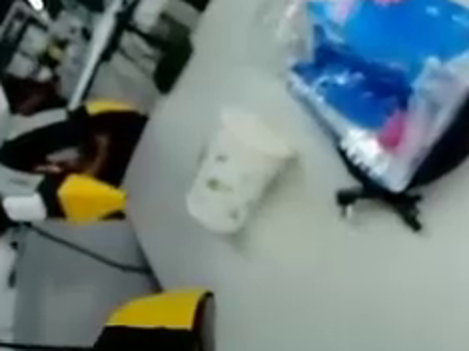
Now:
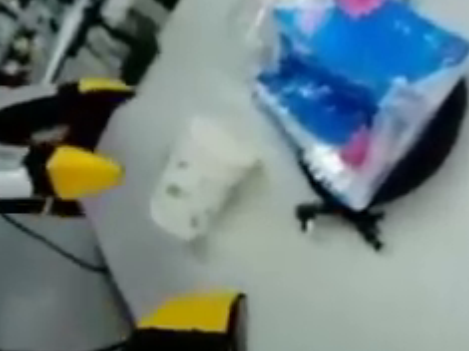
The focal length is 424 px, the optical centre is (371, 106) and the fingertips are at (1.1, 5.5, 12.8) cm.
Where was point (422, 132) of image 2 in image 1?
[457, 112]
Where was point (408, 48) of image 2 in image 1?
[439, 29]
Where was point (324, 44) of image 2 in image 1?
[356, 33]
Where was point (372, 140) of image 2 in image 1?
[407, 123]
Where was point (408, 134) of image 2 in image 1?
[443, 115]
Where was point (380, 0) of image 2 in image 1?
out of view
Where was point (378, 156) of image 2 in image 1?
[414, 138]
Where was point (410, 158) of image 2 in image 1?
[446, 139]
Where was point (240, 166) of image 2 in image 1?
[278, 157]
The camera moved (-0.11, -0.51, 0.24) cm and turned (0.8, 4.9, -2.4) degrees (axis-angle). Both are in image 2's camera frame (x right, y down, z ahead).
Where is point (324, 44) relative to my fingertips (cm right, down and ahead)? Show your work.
In image 1: (356, 33)
Lens distortion: small
Corrected for the turn = (356, 33) rotated by (-0.8, -4.9, 2.4) degrees = (323, 37)
Shift in y = 37 - 44 = -7 px, too small to triangulate
Depth by eye ≈ 24.9 cm
Right of the camera = (x - centre x) × depth / focal length = (324 - 371) × 24.9 / 424 = -2.8 cm
Down from the camera = (y - centre y) × depth / focal length = (44 - 106) × 24.9 / 424 = -3.6 cm
From the fingertips = (right, down, depth) - fingertips = (-2.8, -3.6, 24.9) - (1.1, 5.5, 12.8) = (-3.9, -9.1, 12.1) cm
If I closed now, would that point be between the fingertips? no
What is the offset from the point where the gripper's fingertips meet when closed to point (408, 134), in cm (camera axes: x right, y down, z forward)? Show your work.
In image 1: (443, 115)
Lens distortion: small
Corrected for the turn = (443, 115) rotated by (-0.8, -4.9, 2.4) degrees = (406, 123)
Shift in y = 123 - 134 = -11 px
Pixels from centre = 123 - 106 = 17 px
Depth = (focal length × move down - pixels from centre × move ahead) / shift = (424 × (-0.51) - 17 × 0.24) / (-11) = (-216.24 - 4.08) / (-11) = -220.32 / (-11) = 20.0 cm
Right of the camera = (x - centre x) × depth / focal length = (408 - 371) × 20.0 / 424 = 1.7 cm
Down from the camera = (y - centre y) × depth / focal length = (134 - 106) × 20.0 / 424 = 1.3 cm
From the fingertips = (right, down, depth) - fingertips = (1.7, 1.3, 20.0) - (1.1, 5.5, 12.8) = (0.6, -4.2, 7.2) cm
If I closed now, would that point be between the fingertips? no
